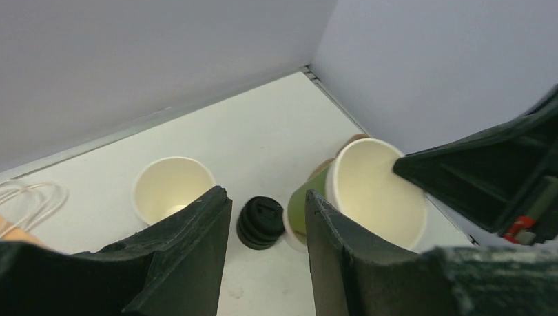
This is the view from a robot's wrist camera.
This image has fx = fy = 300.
Q: which one closer to camera, the surface at 203,29 or the surface at 251,87?
A: The surface at 203,29.
Q: Please report the distance between the lens and the surface at 133,74. (in cm) No need to be exact.
A: 55 cm.
Q: What's the depth to the surface at 135,246? (in cm) No need to be exact.
A: 7 cm.
Q: The surface at 135,246 is how far from the surface at 203,29? (in cm) No need to be exact.
A: 58 cm.
Q: Under 30 cm from the camera, the surface at 239,85? Answer yes or no.
A: No.
Q: Of the surface at 318,197 and the surface at 289,54, which sits deeper in the scene?
A: The surface at 289,54.
